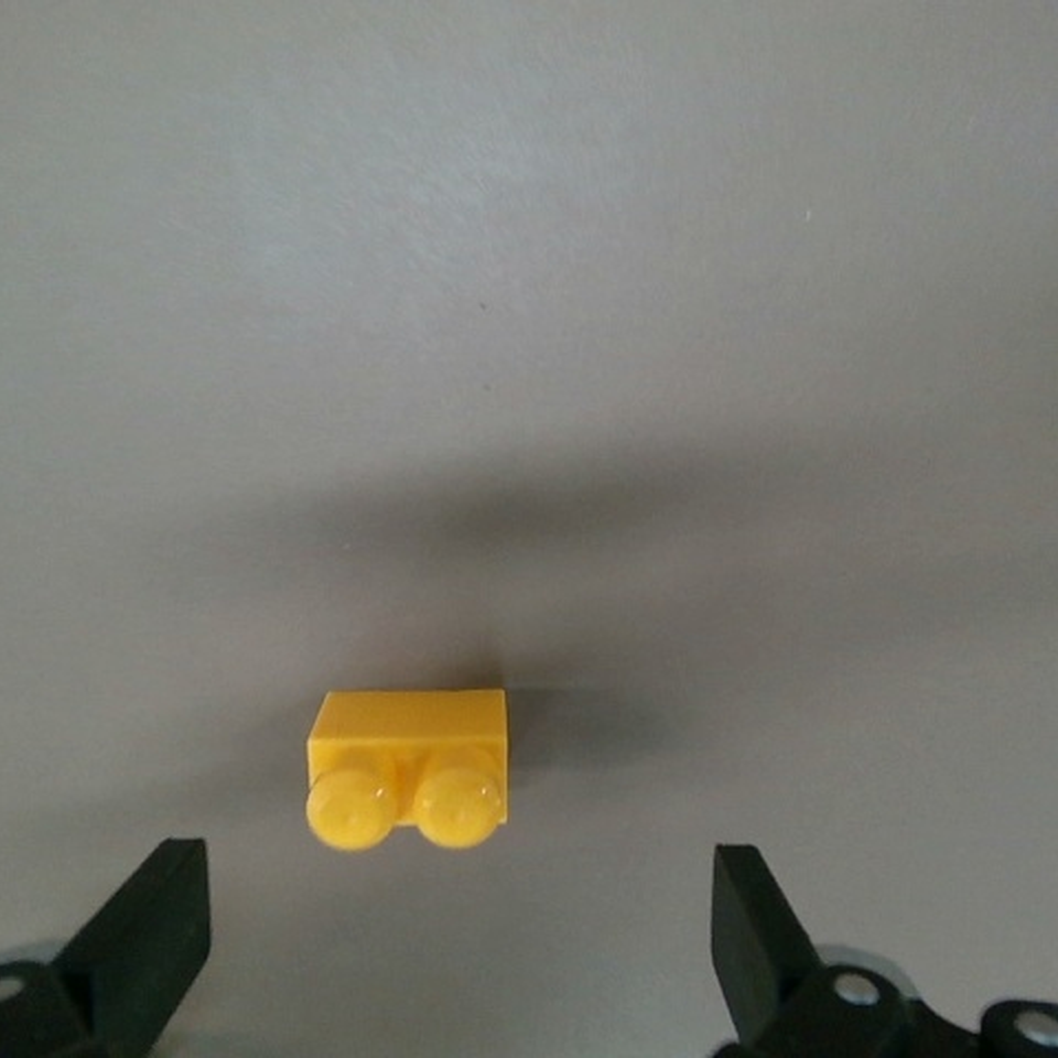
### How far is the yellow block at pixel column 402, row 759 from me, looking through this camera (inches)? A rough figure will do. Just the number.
11

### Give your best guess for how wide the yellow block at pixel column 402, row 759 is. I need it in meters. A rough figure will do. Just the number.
0.06

